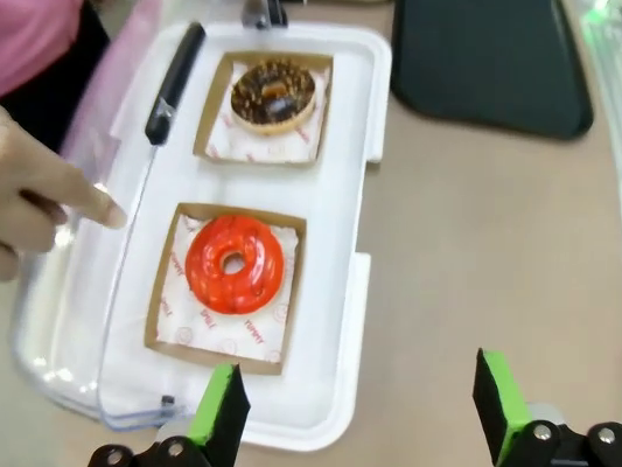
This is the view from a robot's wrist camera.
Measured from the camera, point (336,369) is 37 centimeters away.
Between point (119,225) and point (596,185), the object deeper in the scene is point (596,185).
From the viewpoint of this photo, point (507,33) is 49 centimeters away.
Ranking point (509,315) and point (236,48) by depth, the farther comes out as point (236,48).
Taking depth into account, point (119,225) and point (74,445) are 30 centimeters apart.
